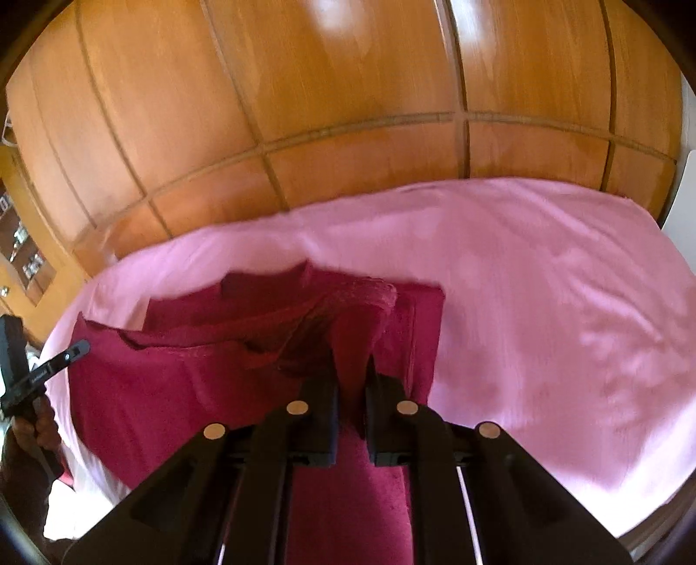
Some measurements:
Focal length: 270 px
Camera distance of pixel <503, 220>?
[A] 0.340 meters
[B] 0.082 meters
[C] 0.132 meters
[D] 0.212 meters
[A] 0.340 meters
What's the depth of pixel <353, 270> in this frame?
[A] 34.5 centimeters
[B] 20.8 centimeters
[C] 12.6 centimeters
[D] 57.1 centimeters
[A] 34.5 centimeters
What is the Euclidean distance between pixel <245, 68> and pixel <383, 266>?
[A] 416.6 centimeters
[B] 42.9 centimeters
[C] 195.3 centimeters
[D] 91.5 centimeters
[B] 42.9 centimeters
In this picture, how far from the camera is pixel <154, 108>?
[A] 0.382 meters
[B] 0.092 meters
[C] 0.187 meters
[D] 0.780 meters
[A] 0.382 meters
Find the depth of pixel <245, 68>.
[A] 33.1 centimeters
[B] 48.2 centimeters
[A] 33.1 centimeters
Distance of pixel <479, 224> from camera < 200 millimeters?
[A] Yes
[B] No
[B] No
